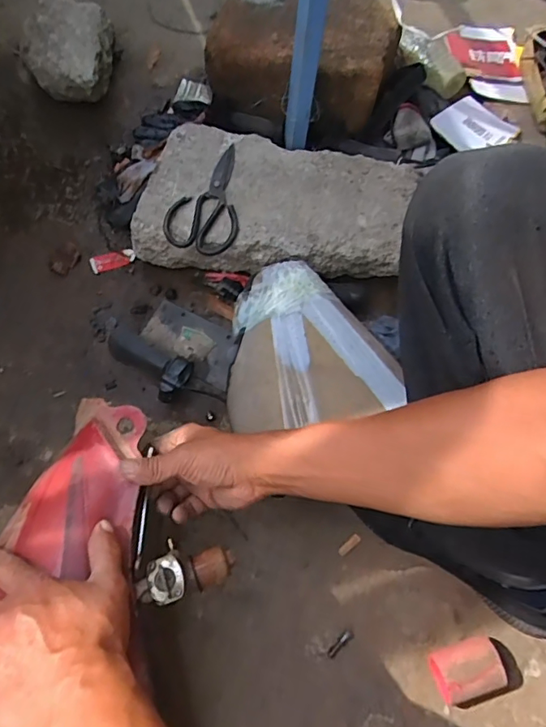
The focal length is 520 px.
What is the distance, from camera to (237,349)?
681mm

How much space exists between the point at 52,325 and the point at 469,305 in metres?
0.596

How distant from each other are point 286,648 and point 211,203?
573 millimetres

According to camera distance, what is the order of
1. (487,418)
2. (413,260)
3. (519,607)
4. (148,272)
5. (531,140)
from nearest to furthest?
(487,418)
(413,260)
(519,607)
(148,272)
(531,140)

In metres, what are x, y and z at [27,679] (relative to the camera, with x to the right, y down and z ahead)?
(-0.157, 0.199, 0.342)

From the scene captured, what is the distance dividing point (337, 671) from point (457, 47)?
0.938m

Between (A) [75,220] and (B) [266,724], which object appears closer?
(B) [266,724]

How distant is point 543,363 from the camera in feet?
1.251

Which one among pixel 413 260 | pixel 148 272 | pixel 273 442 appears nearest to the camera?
pixel 413 260

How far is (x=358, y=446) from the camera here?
1.390 ft

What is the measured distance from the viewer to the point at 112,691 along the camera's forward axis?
1.023 feet

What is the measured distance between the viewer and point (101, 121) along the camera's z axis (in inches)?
33.98

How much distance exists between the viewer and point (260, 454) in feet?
1.521

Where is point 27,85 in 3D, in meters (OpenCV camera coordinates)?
(-0.442, -0.502, 0.869)

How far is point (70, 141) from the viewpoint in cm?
84.7

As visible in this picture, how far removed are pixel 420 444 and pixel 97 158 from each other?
0.734m

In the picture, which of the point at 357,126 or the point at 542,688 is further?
the point at 357,126

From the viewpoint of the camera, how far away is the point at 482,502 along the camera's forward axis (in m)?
0.378

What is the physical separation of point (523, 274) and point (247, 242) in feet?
1.403

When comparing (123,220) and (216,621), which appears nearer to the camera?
(216,621)

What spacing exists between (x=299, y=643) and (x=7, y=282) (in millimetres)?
632

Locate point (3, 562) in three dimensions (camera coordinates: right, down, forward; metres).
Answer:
(-0.208, 0.152, 0.405)

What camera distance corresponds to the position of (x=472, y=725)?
23.36 inches
